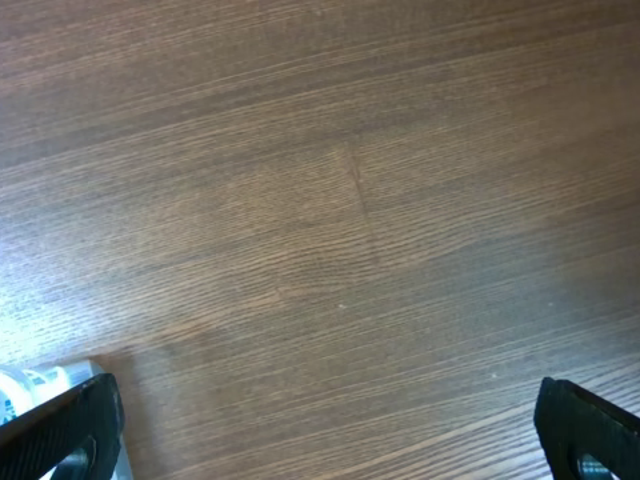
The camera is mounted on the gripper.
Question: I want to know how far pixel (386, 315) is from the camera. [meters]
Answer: About 0.306 m from the camera.

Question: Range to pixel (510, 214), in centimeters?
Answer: Somewhere near 31.7 cm.

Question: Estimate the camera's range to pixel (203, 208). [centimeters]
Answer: Depth: 31.1 cm.

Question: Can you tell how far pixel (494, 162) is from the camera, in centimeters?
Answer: Depth: 32.2 cm.

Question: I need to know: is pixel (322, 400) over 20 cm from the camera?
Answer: yes

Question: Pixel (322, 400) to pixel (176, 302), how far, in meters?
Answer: Somewhere around 0.121 m.

